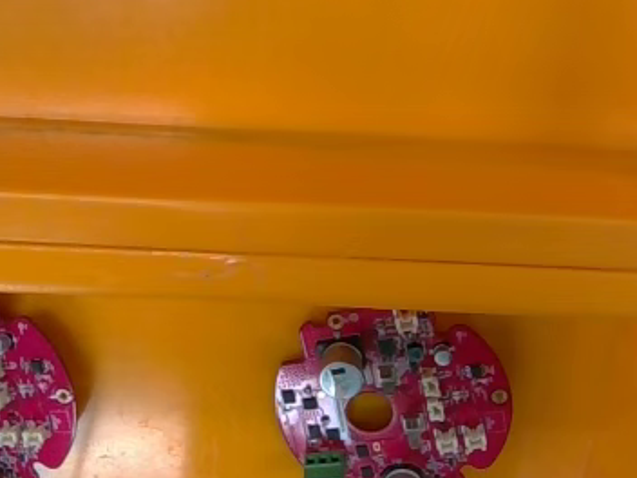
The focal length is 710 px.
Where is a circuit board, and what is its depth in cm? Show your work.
Pixel: (359, 399)
Edges: (277, 406), (511, 406)
Apparent size = 511 − 277 = 234 px
Physical size ≈ 9.0 cm
Distance from the camera = focal length × physical size / apparent size = 710 × 9.0 / 234 = 27.3 cm
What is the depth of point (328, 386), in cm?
25.9
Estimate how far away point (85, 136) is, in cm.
24.1
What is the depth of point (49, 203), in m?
0.192
